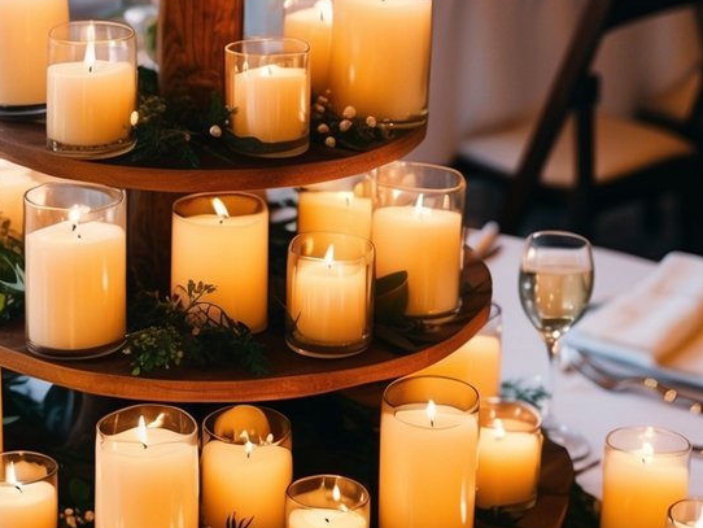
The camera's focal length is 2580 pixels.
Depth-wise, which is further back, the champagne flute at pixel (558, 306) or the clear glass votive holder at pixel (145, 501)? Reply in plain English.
In this photo, of the champagne flute at pixel (558, 306) and the clear glass votive holder at pixel (145, 501), the more distant one is the champagne flute.

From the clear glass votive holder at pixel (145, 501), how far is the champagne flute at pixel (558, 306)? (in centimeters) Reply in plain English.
Between the clear glass votive holder at pixel (145, 501) and the champagne flute at pixel (558, 306), the distance is 52 cm.

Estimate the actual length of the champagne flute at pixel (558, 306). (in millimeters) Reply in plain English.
Taking its longest dimension, the champagne flute at pixel (558, 306) measures about 193 mm.

